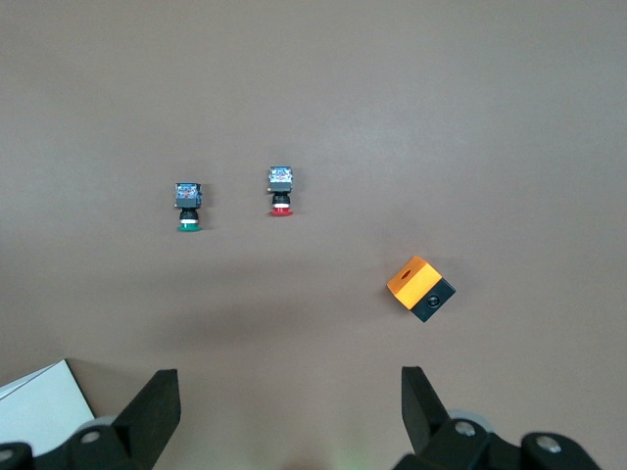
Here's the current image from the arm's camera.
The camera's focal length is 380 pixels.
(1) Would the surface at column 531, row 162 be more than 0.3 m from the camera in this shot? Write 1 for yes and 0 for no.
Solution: 1
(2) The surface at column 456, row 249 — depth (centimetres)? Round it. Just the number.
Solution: 64
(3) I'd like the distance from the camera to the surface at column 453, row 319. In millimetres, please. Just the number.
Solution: 659
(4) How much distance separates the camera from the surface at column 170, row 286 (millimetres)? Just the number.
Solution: 654
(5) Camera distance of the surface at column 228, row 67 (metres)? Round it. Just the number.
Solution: 0.61
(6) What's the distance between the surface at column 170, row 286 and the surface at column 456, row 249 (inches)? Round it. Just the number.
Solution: 19
